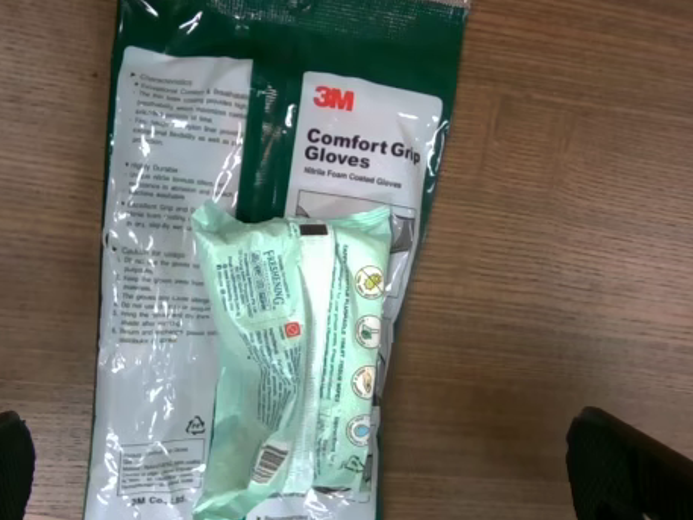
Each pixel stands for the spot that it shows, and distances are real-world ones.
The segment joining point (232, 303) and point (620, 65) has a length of 21cm.
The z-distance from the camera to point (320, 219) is 20cm.
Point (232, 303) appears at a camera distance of 17cm.
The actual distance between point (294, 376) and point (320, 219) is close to 6cm.
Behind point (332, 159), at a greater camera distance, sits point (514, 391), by 5cm.
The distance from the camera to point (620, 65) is 24cm.
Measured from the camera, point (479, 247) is 23cm away.
